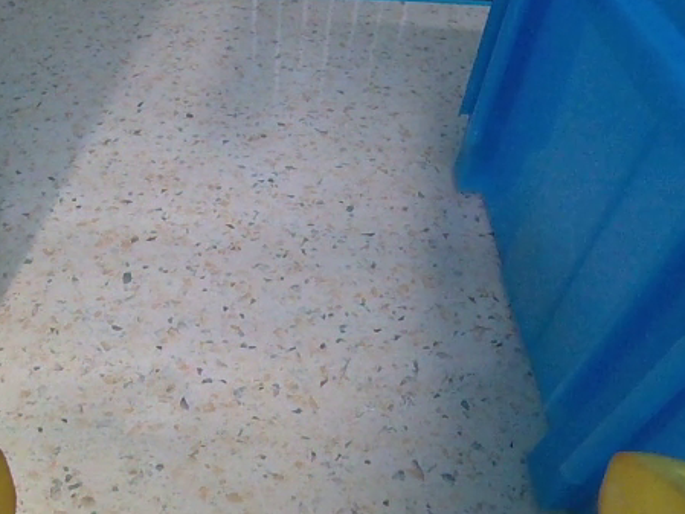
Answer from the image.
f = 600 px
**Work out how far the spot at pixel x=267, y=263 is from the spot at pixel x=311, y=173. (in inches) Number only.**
2.3

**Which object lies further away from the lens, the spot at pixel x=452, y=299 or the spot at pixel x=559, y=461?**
spot at pixel x=452, y=299

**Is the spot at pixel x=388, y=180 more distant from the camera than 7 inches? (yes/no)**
Yes.

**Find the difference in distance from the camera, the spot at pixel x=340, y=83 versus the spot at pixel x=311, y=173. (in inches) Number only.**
2.1

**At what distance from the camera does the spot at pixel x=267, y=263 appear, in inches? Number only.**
8.9

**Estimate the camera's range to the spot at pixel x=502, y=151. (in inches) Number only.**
9.4

